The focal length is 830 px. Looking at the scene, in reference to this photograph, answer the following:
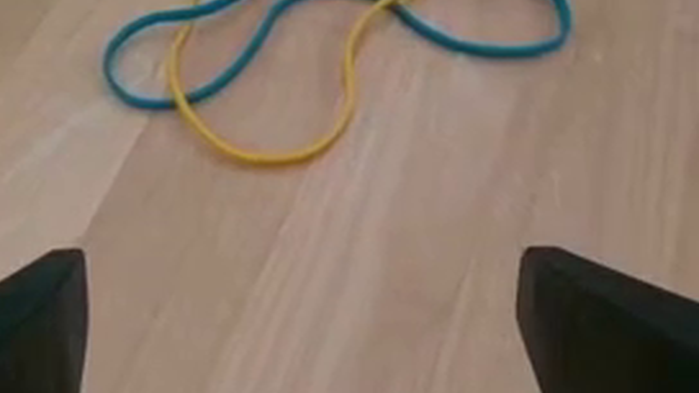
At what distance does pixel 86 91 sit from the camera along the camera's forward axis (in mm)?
232

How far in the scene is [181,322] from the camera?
0.20 metres

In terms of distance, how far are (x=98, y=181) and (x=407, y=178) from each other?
0.08m

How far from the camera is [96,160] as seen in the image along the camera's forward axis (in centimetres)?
22.1

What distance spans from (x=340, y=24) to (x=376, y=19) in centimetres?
1.1

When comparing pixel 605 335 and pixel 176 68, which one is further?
pixel 176 68

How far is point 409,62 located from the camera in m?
0.25

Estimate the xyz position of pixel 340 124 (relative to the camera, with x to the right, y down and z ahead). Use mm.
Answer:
(-3, -20, 232)

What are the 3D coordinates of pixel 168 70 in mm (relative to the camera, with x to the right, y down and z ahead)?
(-53, -37, 236)

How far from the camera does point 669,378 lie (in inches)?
3.20

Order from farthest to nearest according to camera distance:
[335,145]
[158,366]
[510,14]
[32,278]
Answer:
[510,14], [335,145], [158,366], [32,278]

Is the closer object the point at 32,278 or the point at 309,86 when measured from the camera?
the point at 32,278

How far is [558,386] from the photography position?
10.1 centimetres

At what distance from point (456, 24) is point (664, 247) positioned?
8.5 cm

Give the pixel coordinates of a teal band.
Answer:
(291,1)

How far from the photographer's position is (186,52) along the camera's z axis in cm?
24.1

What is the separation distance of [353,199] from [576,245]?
57mm

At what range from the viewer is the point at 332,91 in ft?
0.78
